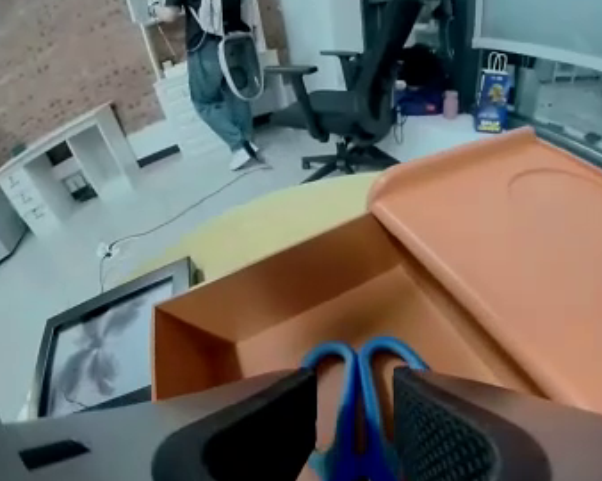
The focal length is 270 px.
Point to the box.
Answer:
(248,303)

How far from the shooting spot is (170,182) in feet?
7.23

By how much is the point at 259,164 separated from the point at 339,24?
1168 millimetres

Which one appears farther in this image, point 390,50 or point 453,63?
point 453,63

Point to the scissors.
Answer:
(346,462)

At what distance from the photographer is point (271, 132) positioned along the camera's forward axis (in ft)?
8.26

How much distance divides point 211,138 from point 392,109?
1.66 m

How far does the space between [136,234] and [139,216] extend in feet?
0.73

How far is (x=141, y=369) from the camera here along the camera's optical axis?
0.16 meters

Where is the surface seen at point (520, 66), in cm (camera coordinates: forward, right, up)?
(86.7, 99.2, 84.4)

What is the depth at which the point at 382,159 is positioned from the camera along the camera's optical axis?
62.76 inches

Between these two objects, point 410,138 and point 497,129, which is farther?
point 410,138

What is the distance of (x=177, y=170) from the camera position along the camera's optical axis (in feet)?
7.74

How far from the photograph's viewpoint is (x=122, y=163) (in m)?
2.25

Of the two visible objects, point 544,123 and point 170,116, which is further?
point 170,116

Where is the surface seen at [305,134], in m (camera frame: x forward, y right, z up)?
(2.299, 0.017, 0.928)

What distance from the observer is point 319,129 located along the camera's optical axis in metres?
1.21

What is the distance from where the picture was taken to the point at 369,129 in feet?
3.72

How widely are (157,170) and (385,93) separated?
2256 millimetres
